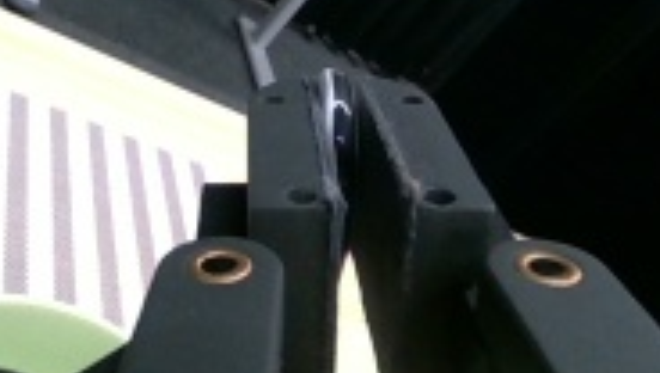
Can you tell how far the point at (x=299, y=231) is from the camera, in centimetres? Digits only.
=> 8.0
Find the distance between the point at (x=199, y=123) and the point at (x=127, y=30). Measure in centimetres. Digits only.
=> 153.9
Camera distance of the point at (x=529, y=267), in centimetres? Digits only.
=> 7.5
What is the range offset of the point at (x=199, y=123) behind the point at (x=277, y=188), in centimetres? Digits only.
=> 41.7
